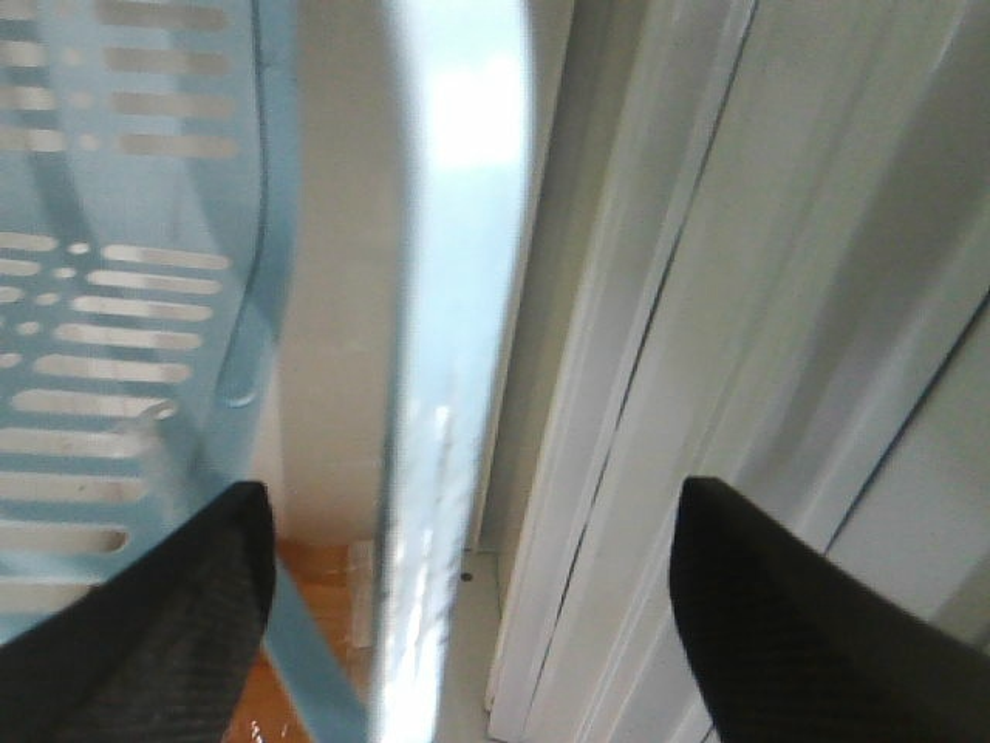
The light blue basket handle bar at (450, 310) is the target. How far do I shift sideways and vertically to align?
1) 0.1 in to the left and 1.8 in down
2) 0.1 in to the left and 1.8 in up
2
